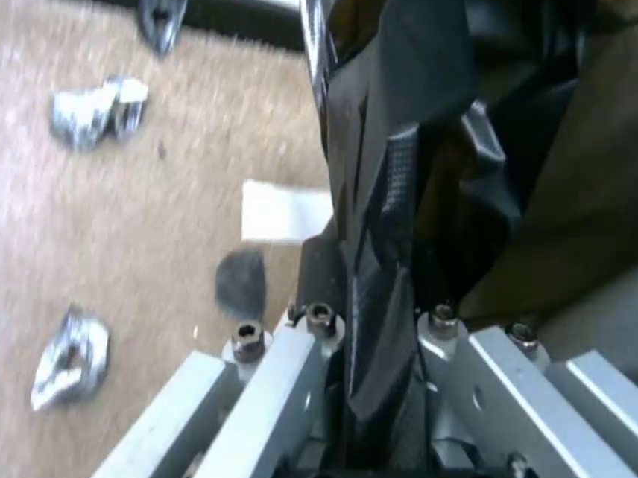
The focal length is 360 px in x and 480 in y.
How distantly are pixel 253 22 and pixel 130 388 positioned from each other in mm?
341

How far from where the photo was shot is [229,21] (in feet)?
1.48

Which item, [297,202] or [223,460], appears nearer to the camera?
[223,460]

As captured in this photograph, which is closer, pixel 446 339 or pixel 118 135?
pixel 446 339

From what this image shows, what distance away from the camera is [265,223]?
1.330ft

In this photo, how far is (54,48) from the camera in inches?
15.74

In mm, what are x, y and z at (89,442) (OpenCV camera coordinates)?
(-191, 127, 305)

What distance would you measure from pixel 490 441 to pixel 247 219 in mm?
347

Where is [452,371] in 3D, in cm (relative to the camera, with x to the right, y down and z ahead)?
(3.3, 2.5, 8.9)

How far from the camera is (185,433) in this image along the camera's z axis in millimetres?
71

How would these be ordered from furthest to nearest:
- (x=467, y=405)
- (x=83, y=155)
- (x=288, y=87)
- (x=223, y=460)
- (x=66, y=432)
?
1. (x=288, y=87)
2. (x=83, y=155)
3. (x=66, y=432)
4. (x=467, y=405)
5. (x=223, y=460)

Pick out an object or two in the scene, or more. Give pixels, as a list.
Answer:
- trash bag (411,91)

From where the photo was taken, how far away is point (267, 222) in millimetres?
406

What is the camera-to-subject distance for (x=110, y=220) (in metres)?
0.36

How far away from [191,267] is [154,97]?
16.0cm

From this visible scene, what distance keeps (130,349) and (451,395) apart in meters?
0.32

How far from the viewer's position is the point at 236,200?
405mm

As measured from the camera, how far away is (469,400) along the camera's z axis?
84 mm
